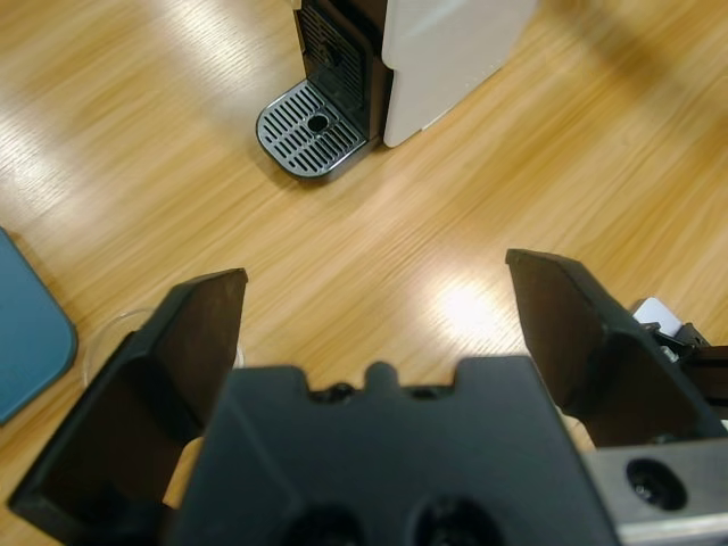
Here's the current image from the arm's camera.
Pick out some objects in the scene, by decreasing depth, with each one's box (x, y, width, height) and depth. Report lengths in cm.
- clear glass cup: [82, 308, 161, 79]; 27.8 cm
- blue tray: [0, 229, 77, 195]; 27.1 cm
- white black plastic object: [382, 0, 155, 147]; 24.6 cm
- white black coffee machine: [257, 0, 280, 182]; 23.1 cm

